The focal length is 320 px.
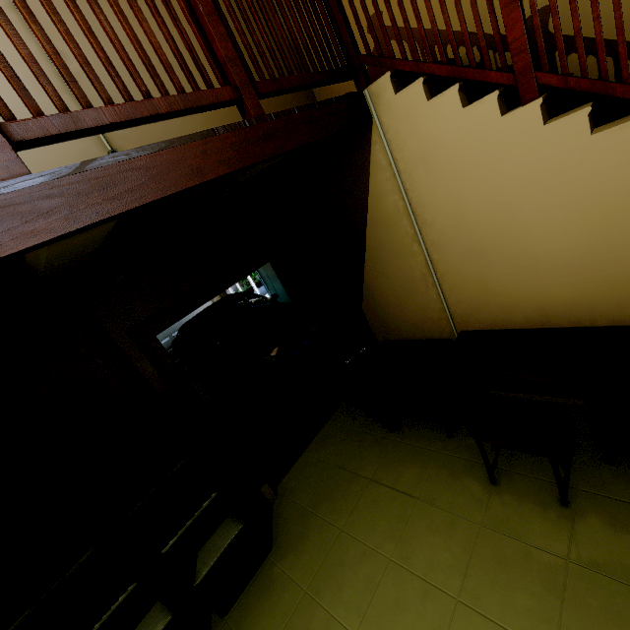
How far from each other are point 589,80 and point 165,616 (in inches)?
170

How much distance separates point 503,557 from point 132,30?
3515 millimetres

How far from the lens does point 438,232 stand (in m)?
2.62

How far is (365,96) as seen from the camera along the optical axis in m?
2.38

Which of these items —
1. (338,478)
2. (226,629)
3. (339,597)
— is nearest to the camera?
(339,597)

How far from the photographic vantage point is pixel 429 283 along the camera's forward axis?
9.64ft

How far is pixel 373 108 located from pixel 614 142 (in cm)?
149

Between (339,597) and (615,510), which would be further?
(339,597)

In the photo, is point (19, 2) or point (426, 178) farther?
point (426, 178)

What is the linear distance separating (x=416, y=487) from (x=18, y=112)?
164 inches

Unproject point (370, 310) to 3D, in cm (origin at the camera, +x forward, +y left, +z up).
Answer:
(360, -64, 5)

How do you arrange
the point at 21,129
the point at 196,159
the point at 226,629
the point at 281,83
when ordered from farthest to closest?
the point at 226,629 > the point at 281,83 > the point at 196,159 > the point at 21,129

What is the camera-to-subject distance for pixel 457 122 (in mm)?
2117

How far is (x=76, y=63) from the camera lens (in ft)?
7.96

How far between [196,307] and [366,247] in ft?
5.70

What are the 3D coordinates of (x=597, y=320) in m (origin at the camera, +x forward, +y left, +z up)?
(2.27, -2.03, -0.04)

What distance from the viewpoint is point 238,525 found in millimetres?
2680

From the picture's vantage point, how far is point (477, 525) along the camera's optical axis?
2.27 metres

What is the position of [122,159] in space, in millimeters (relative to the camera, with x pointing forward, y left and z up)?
(1259, 769, 620)

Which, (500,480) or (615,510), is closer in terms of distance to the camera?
(615,510)

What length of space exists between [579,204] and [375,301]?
1.88 meters

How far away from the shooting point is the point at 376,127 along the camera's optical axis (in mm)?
2449

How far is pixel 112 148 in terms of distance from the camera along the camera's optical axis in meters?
2.55
